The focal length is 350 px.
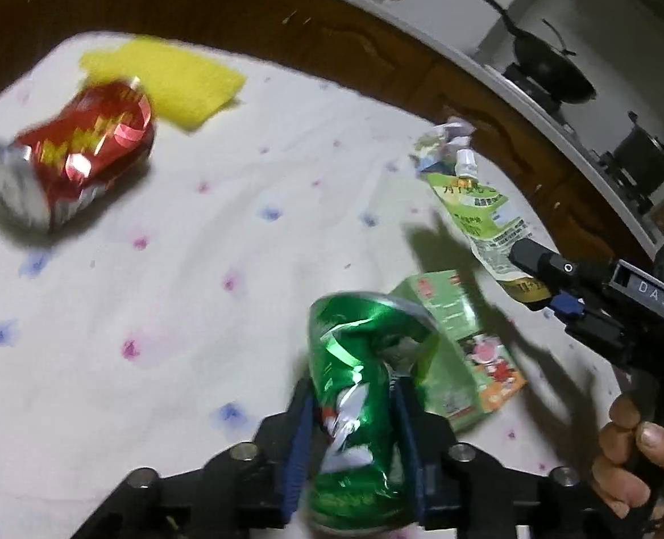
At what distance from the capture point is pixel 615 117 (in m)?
0.92

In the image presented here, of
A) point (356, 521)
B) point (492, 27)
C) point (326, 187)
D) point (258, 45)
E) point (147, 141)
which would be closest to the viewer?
point (356, 521)

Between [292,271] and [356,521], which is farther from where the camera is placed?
[292,271]

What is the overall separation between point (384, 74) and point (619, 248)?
2.615 feet

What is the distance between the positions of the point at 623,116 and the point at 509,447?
1413 millimetres

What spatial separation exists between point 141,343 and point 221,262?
0.06 metres

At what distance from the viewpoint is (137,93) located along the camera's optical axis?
161 mm

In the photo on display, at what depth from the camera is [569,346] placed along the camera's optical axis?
280 mm

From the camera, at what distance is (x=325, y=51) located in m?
0.91

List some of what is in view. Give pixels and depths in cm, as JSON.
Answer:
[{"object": "dented red can", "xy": [71, 153], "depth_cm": 12.8}, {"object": "flowered tablecloth", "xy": [142, 295], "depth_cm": 14.1}]

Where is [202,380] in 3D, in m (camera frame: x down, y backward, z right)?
(0.044, -0.131, -0.053)

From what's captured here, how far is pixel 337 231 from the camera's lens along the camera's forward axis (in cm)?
22.6

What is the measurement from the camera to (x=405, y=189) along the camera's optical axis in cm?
30.6

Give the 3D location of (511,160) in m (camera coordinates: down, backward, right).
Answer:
(-0.290, -0.788, 0.455)

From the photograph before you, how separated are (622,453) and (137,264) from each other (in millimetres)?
282

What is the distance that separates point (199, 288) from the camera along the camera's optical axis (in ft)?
0.51

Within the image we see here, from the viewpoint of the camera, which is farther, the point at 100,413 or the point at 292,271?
the point at 292,271

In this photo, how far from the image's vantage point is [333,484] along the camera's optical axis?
9.0 cm
